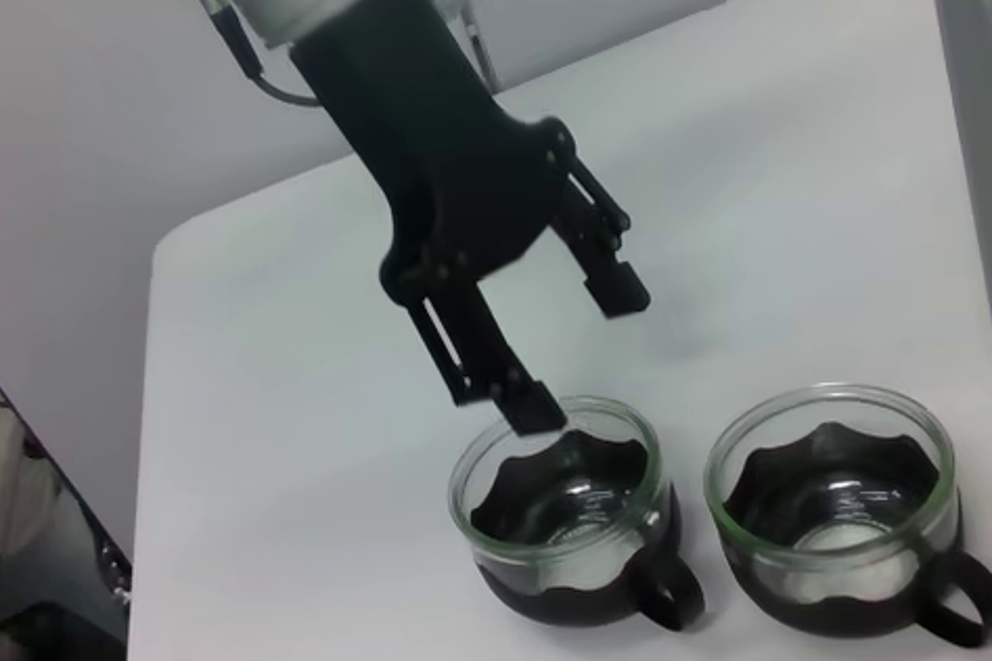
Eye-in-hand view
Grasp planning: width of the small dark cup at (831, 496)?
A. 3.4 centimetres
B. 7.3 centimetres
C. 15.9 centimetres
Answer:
B.
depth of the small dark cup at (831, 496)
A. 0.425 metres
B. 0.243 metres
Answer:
A.
